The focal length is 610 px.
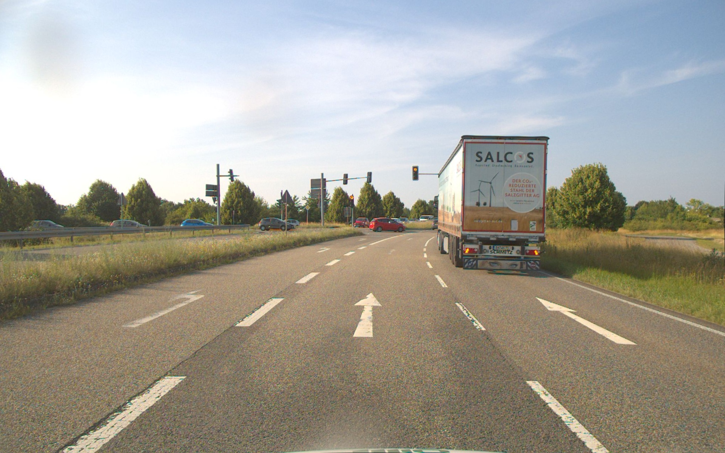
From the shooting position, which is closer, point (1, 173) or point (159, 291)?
point (159, 291)

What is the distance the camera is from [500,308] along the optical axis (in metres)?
11.0

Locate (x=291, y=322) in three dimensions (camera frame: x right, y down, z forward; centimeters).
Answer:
(-116, 143, 920)

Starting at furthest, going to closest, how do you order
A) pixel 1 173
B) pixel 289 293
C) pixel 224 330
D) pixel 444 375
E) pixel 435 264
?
pixel 1 173
pixel 435 264
pixel 289 293
pixel 224 330
pixel 444 375

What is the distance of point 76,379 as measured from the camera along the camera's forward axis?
587 centimetres

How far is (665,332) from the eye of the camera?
9055mm

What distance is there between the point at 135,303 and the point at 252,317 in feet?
8.83

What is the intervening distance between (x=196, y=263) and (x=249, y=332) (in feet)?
36.1

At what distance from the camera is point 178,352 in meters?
7.10

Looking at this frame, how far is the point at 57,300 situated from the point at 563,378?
27.9 ft

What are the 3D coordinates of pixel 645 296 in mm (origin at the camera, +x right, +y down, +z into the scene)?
(5893, 1483, 12957)

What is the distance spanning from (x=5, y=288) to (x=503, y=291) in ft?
32.1

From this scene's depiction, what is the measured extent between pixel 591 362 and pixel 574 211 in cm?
5699

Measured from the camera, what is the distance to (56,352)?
22.9ft

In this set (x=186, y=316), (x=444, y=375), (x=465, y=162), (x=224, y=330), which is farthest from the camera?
(x=465, y=162)

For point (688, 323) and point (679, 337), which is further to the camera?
point (688, 323)

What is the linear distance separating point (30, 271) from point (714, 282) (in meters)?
15.6

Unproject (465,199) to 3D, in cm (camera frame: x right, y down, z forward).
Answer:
(289, -67, 1825)

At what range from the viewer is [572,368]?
21.3 ft

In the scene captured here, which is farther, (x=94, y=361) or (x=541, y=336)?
(x=541, y=336)

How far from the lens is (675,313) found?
11.0m

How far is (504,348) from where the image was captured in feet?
24.4

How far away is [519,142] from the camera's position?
18.1m
